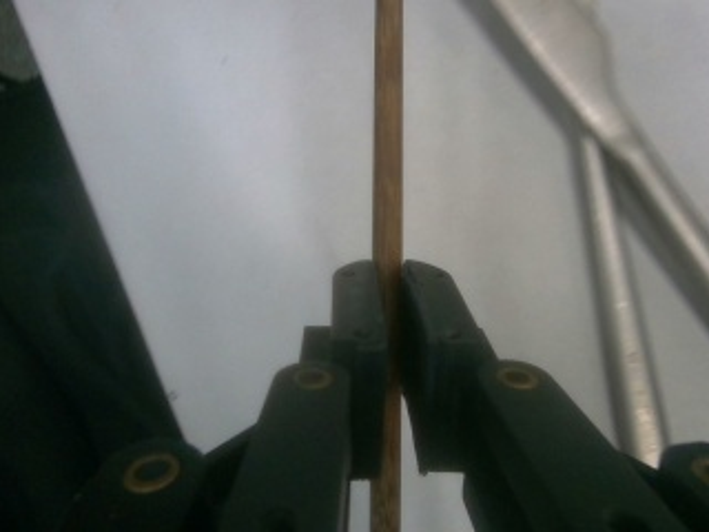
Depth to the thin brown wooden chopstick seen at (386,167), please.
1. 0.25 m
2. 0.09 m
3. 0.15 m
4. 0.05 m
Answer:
2.
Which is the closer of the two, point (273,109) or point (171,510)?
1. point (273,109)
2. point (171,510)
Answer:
2.
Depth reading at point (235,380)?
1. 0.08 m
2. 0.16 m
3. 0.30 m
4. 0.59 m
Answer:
2.
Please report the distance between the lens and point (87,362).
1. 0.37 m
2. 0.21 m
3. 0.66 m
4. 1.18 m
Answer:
2.
